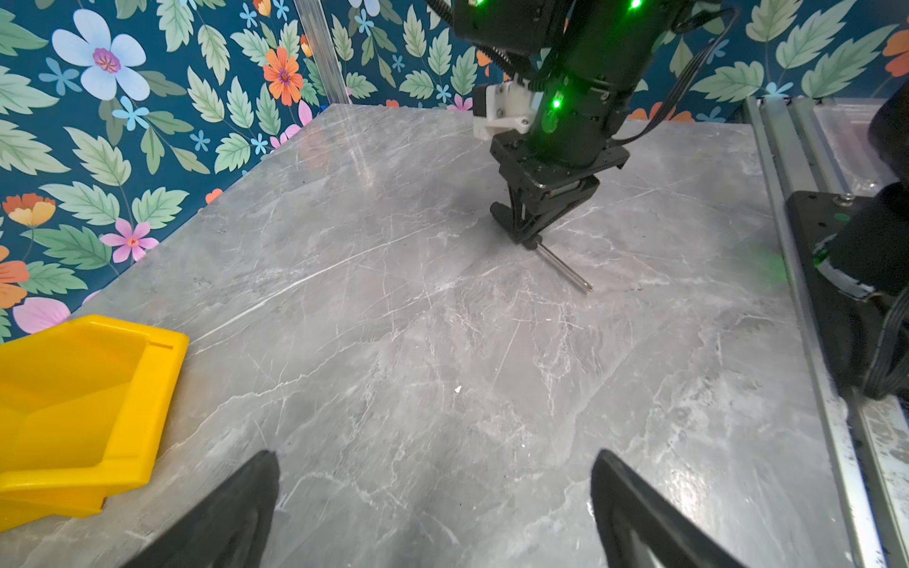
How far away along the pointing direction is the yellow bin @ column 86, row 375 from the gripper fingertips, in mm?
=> 172 mm
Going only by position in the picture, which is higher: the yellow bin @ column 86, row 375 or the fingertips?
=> the yellow bin @ column 86, row 375
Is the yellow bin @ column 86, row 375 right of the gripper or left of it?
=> left
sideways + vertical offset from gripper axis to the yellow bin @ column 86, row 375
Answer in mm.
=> 328 mm to the left, 116 mm down
